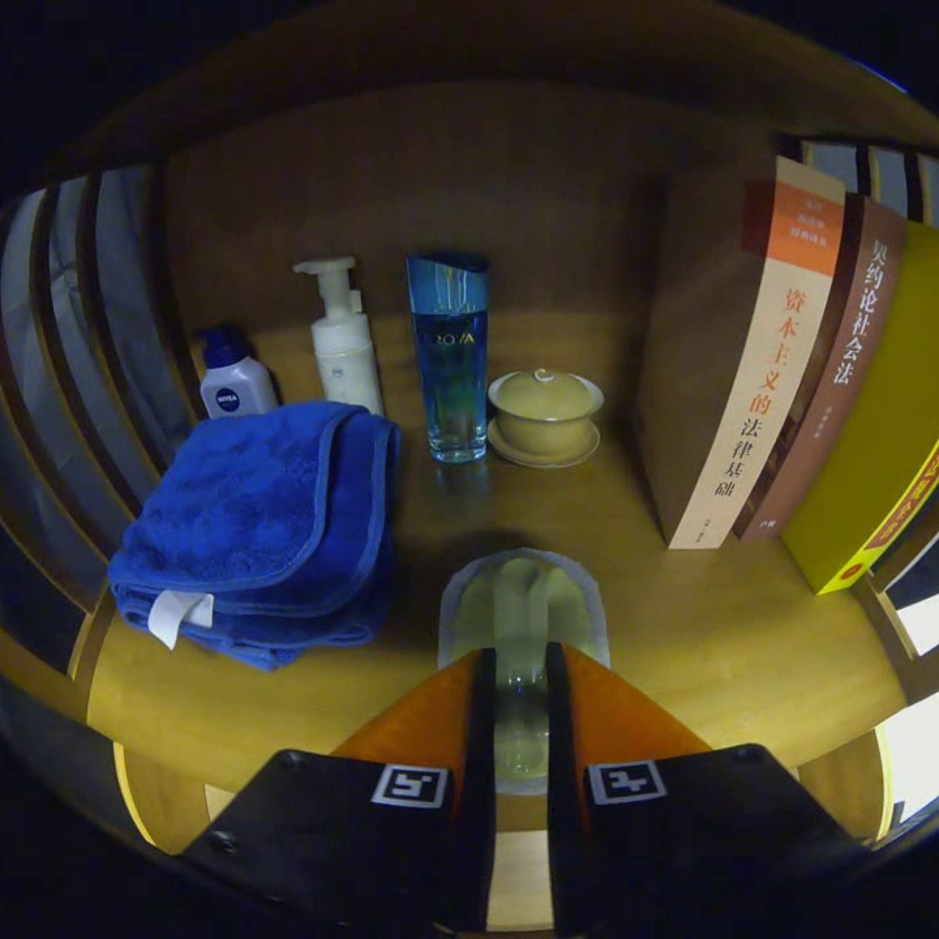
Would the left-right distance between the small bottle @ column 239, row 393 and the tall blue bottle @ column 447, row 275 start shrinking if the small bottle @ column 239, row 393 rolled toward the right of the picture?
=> yes
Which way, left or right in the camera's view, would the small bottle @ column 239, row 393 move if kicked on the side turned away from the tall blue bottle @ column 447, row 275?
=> right
